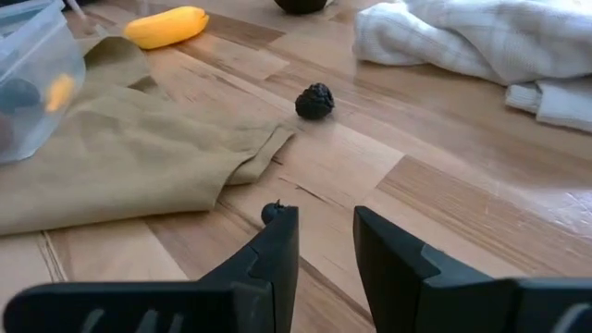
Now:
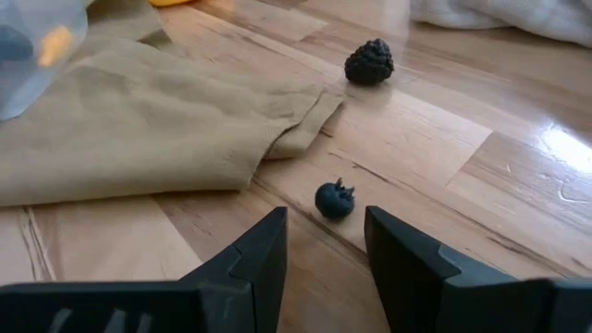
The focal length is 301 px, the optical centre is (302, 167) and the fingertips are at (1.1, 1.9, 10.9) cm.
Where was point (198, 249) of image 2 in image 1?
[178, 260]
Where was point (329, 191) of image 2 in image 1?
[270, 209]
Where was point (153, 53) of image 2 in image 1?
[141, 97]
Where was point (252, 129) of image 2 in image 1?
[219, 161]
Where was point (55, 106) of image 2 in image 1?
[62, 147]
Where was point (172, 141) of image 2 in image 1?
[156, 173]
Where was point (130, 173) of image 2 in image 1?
[123, 201]
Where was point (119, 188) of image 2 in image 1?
[115, 213]
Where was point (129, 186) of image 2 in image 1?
[122, 211]
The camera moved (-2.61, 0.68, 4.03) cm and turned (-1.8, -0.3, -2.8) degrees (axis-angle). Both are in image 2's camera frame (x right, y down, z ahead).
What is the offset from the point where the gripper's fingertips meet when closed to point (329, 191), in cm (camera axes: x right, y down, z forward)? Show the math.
In image 1: (270, 209)
Lens distortion: small
With the camera's turn undone = (270, 209) rotated by (1.8, 0.3, 2.8) degrees = (270, 198)
Shift in x = 270 - 329 = -59 px
Pixels from centre = 270 - 302 = -32 px
Depth = (focal length × move right - pixels from centre × move ahead) / shift = (301 × (-2.61) - (-32) × 4.03) / (-59) = (-785.61 - (-128.96)) / (-59) = -656.65 / (-59) = 11.1 cm
Right of the camera = (x - centre x) × depth / focal length = (329 - 302) × 11.1 / 301 = 1.0 cm
Down from the camera = (y - centre y) × depth / focal length = (191 - 167) × 11.1 / 301 = 0.9 cm
Offset = (right, down, depth) - fingertips = (1.0, 0.9, 11.1) - (1.1, 1.9, 10.9) = (-0.1, -1.0, 0.2) cm
Between the fingers? maybe
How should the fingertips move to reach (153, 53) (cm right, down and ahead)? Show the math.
In image 1: (141, 97)
Lens distortion: small
With the camera's turn undone = (141, 97) rotated by (1.8, 0.3, 2.8) degrees = (146, 79)
Shift in y = 79 - 53 = 26 px
Pixels from centre = 79 - 167 = -88 px
Depth = (focal length × move down - pixels from centre × move ahead) / shift = (301 × 0.68 - (-88) × 4.03) / 26 = (204.68 - (-354.64)) / 26 = 559.32 / 26 = 21.5 cm
Right of the camera ≈ -10.8 cm
Down from the camera ≈ -8.2 cm
Offset = (right, down, depth) - fingertips = (-10.8, -8.2, 21.5) - (1.1, 1.9, 10.9) = (-11.9, -10.1, 10.6) cm
Between the fingers? no
